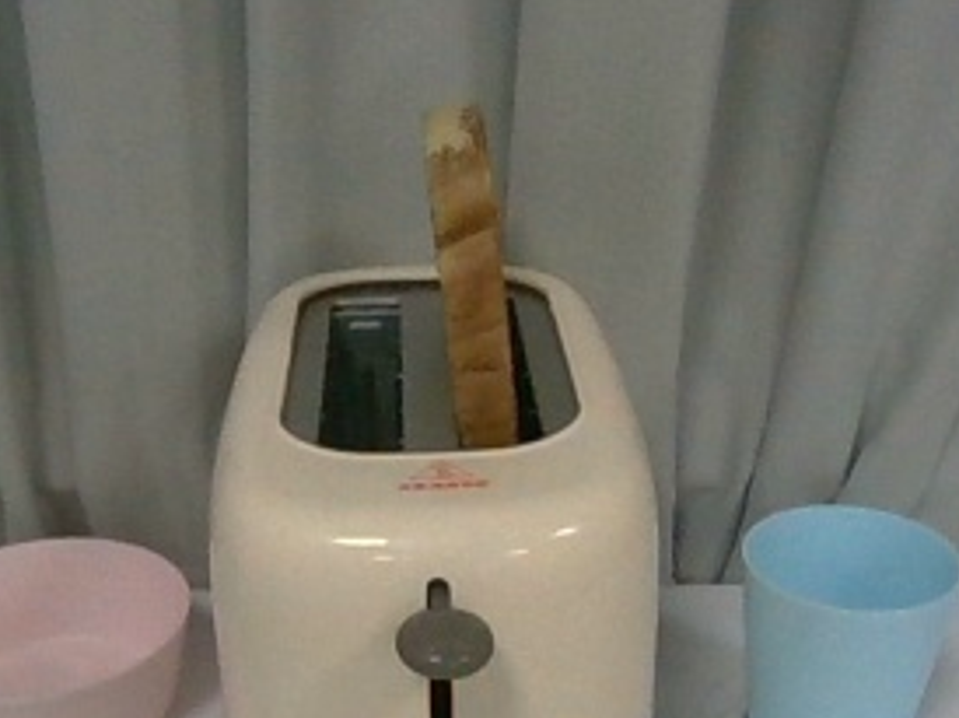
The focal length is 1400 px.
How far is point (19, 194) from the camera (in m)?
0.531
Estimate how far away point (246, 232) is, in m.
0.534
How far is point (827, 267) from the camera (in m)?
0.536
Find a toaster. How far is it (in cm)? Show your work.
Position in the image: (439, 607)
Edges: (215, 618), (656, 618)
Span in the image = 656 - 215 = 441 px
Real span ≈ 12.3 cm
Depth = focal length × real span / span in the image = 1400 × 12.3 / 441 = 39.0 cm
